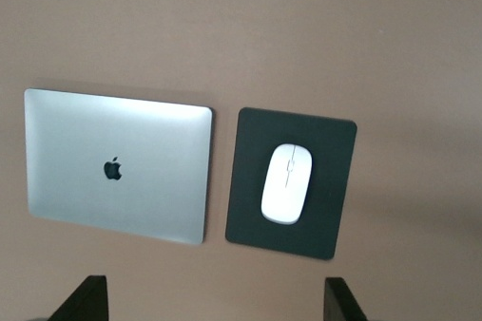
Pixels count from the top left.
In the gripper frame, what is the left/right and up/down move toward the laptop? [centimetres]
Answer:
Left 17.9 centimetres; up 1.8 centimetres.
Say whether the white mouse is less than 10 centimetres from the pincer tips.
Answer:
No.
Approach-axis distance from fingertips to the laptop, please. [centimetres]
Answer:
40.6 centimetres.
